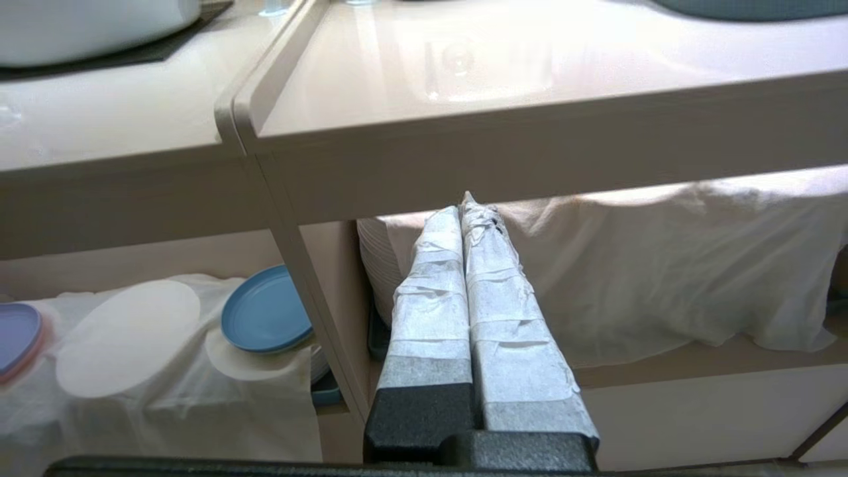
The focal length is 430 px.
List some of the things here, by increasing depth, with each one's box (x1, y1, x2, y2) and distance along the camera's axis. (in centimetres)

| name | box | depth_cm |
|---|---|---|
| white cloth | [378, 166, 848, 367] | 62.7 |
| dark tray | [311, 371, 342, 407] | 66.5 |
| white cloth | [0, 274, 321, 477] | 67.3 |
| dark tray | [367, 303, 391, 362] | 74.2 |
| blue plate | [221, 266, 312, 353] | 74.4 |

